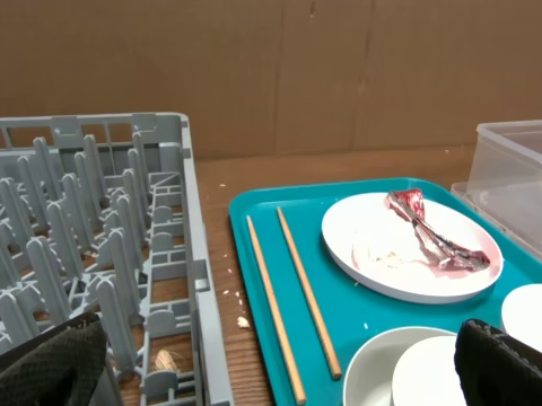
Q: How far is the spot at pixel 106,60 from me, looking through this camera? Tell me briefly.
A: Along the camera's viewing axis, the spot at pixel 106,60 is 516 mm out.
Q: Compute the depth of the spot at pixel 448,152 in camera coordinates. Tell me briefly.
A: The z-distance from the camera to the spot at pixel 448,152 is 672 mm.
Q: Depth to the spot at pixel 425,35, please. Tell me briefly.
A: The spot at pixel 425,35 is at a depth of 589 mm.
